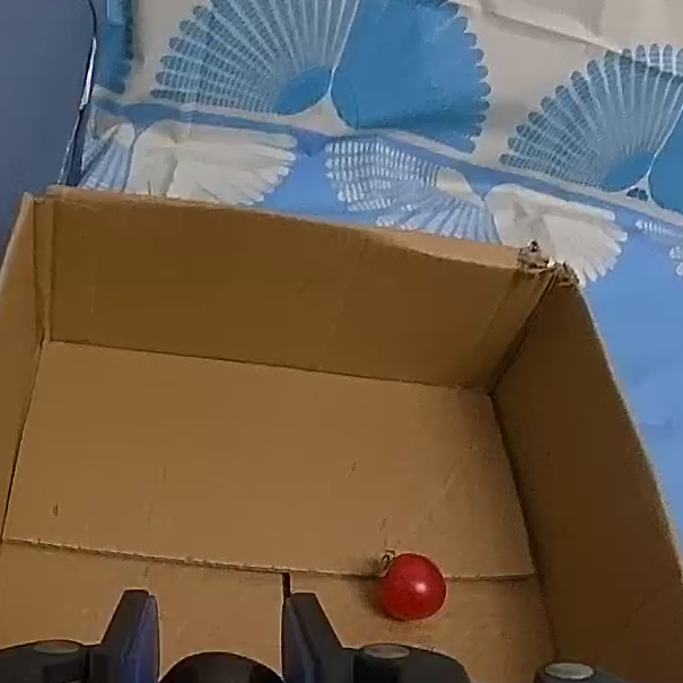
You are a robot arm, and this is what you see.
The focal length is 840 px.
The estimated width of the red cherry tomato at pixel (411, 587) is 34 mm.
In this image, the depth of the open cardboard box at pixel (618, 435) is roughly 357 mm.
From the lens, the red cherry tomato at pixel (411, 587) is about 372 mm away.
The distance of the open cardboard box at pixel (618, 435) from the red cherry tomato at pixel (411, 587) is about 119 mm.
